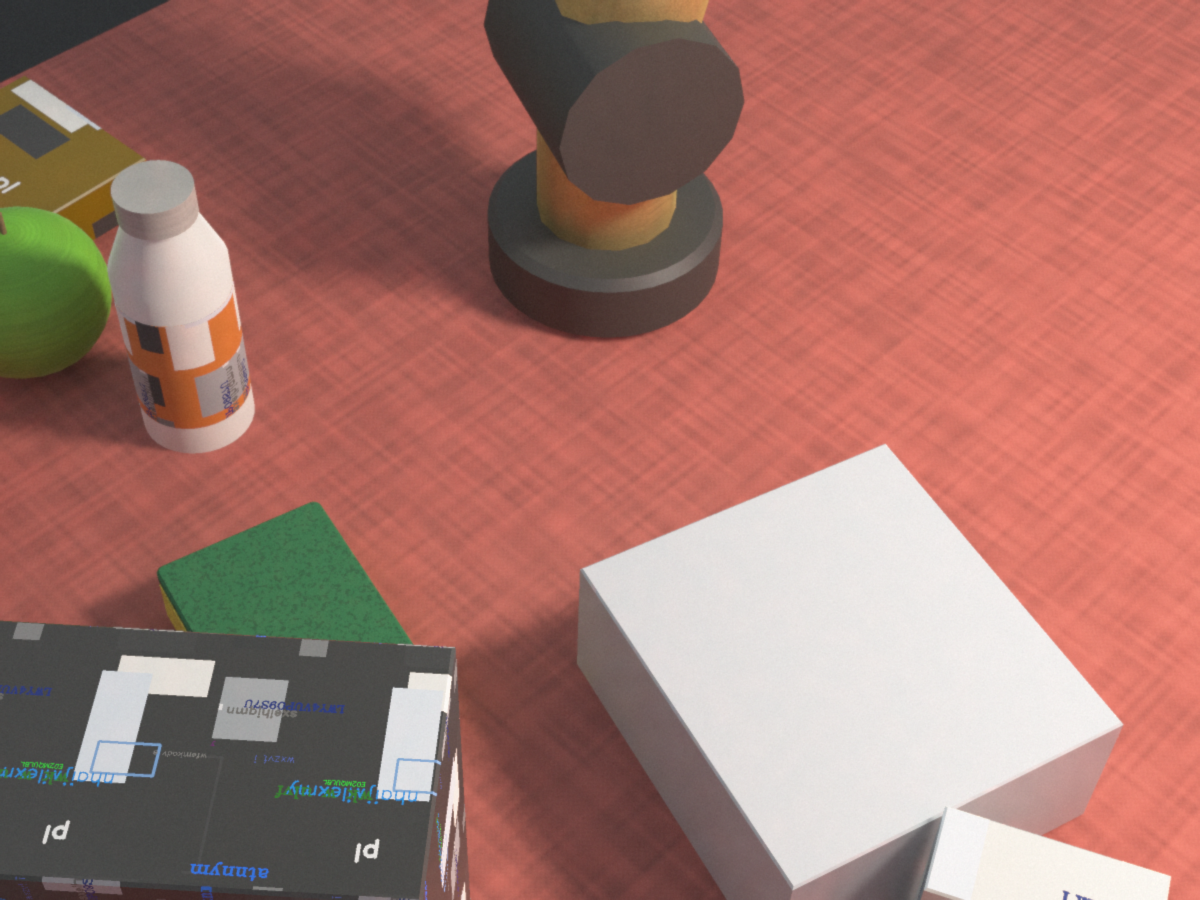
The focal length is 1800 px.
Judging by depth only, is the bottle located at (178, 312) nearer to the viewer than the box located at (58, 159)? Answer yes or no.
Yes.
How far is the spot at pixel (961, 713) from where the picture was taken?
23.4in.
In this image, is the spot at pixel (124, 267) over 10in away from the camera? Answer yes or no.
Yes.
